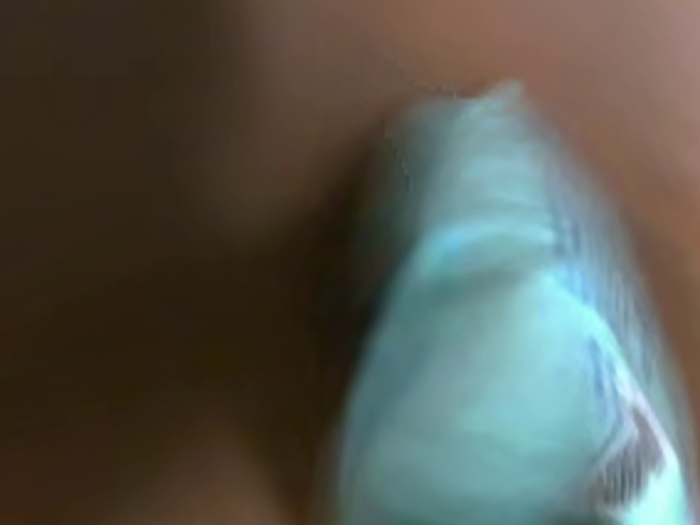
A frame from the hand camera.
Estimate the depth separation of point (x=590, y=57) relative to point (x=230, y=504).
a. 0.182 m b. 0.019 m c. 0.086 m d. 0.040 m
c.
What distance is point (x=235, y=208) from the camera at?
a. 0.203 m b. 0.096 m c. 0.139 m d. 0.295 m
c.
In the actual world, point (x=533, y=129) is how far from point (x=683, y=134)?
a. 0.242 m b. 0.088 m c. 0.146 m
b.
